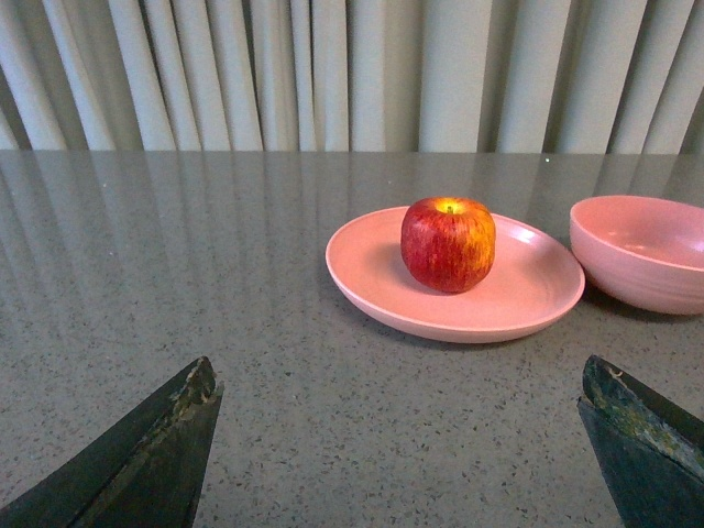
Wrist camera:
Are the gripper fingertips closer than 50 cm to the plate @ 374,275? Yes or no?
Yes
